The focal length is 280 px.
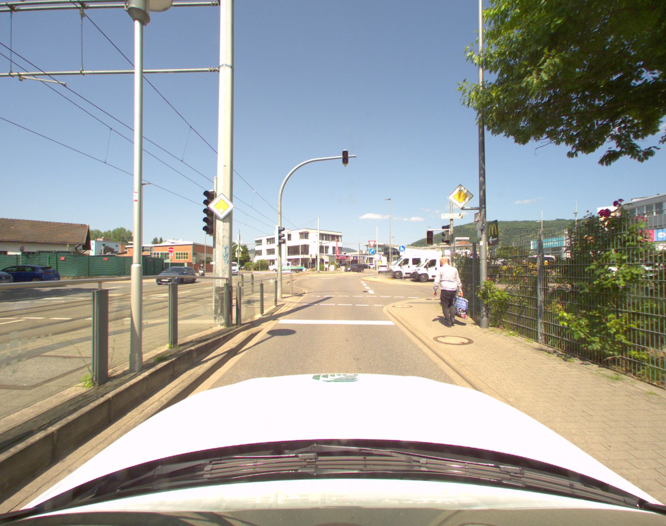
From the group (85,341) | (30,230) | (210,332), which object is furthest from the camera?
(30,230)

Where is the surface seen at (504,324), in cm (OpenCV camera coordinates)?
(386, 137, 641)

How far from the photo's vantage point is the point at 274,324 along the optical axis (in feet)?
23.8

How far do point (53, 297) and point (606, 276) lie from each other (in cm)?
1961

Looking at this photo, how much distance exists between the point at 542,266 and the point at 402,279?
883 inches

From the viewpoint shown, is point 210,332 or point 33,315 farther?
point 33,315

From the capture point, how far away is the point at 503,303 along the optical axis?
647 centimetres

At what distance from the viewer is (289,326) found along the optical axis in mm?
7087

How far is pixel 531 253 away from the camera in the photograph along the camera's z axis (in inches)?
214

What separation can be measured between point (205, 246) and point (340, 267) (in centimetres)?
3095

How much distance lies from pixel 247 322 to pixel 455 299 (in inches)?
201

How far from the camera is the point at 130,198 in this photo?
10.1 ft

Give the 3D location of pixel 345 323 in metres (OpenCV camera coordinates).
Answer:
(0.32, 1.57, 7.44)

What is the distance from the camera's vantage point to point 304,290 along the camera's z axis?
16.2 meters

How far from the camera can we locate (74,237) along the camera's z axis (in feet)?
124

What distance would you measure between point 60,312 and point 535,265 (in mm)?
11572

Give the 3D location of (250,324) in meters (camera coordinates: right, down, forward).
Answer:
(-1.98, 1.46, 6.76)

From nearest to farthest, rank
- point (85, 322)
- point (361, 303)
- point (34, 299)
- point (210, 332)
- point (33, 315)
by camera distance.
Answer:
point (210, 332)
point (85, 322)
point (33, 315)
point (361, 303)
point (34, 299)

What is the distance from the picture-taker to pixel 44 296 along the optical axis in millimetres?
13967

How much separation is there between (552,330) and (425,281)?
20.3 m

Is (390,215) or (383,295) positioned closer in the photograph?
(383,295)

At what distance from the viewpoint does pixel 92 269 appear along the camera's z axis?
24.9 metres
